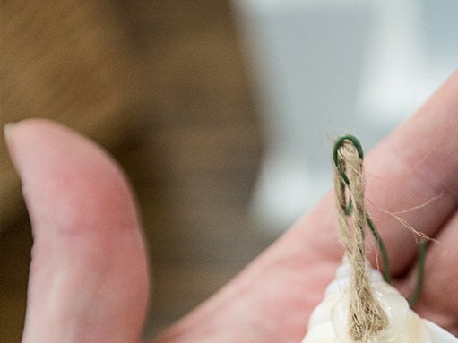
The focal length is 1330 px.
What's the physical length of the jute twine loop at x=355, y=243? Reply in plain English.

Estimated 0.039 m.

